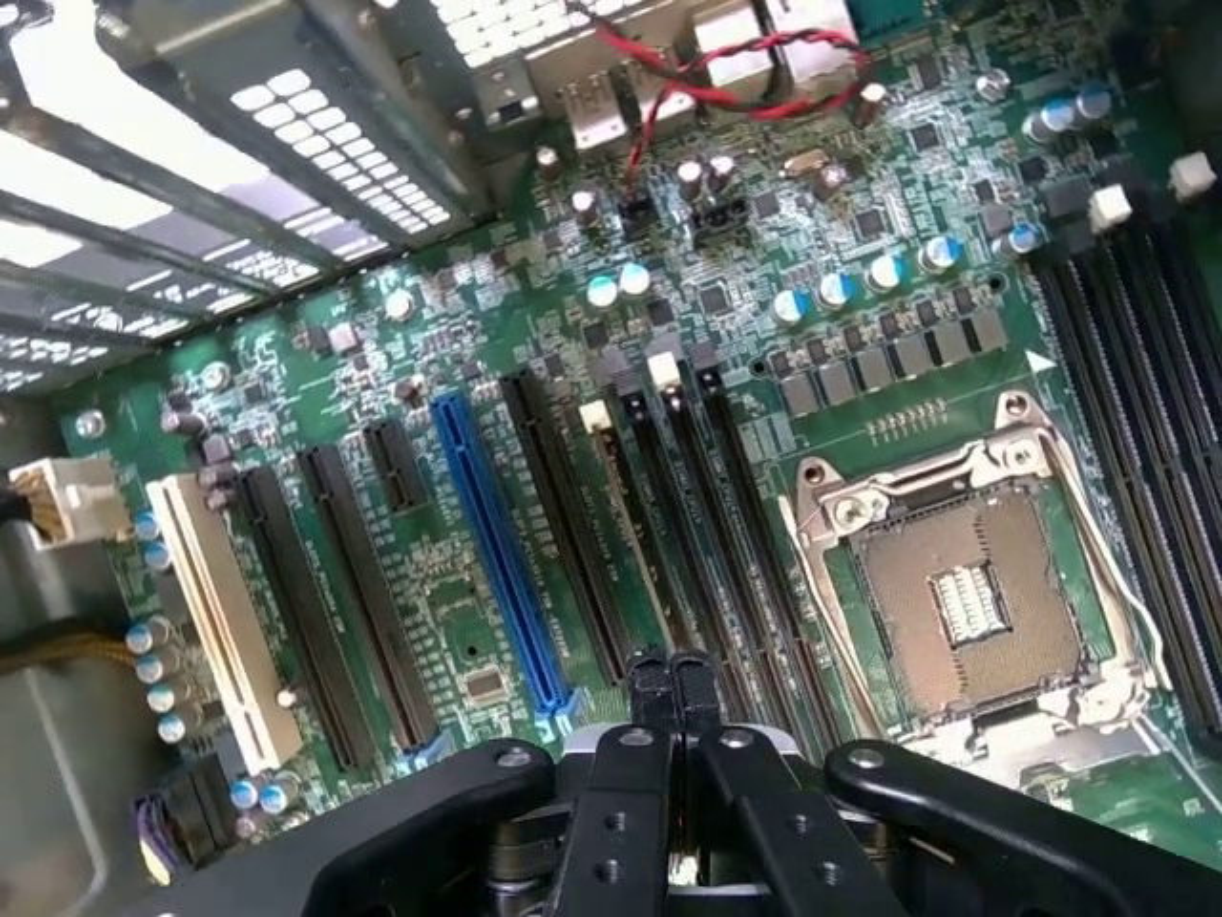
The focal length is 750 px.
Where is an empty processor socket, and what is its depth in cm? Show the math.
Pixel: (967, 600)
Edges: (921, 457), (1026, 765)
Size in pixels = √((1026 - 921)² + (765 - 457)²) = 325 px
Real size ≈ 8.6 cm
Depth = focal length · real size / size in pixels = 750 · 8.6 / 325 = 19.8 cm
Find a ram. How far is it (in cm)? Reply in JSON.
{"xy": [629, 516], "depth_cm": 20.9}
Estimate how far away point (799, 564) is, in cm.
20.7
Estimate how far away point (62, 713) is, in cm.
20.0
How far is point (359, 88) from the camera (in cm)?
12.8
